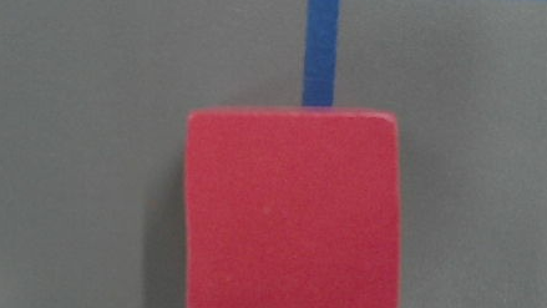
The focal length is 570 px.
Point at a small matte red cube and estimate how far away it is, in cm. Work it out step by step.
Location: (293, 190)
Opposite edges: (187, 218), (398, 218)
Size in the image = 398 - 187 = 211 px
Physical size ≈ 5.0 cm
Depth = focal length · physical size / size in the image = 570 · 5.0 / 211 = 13.5 cm
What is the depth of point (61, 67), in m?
0.190
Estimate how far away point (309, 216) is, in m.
0.135
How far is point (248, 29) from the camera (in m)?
0.186
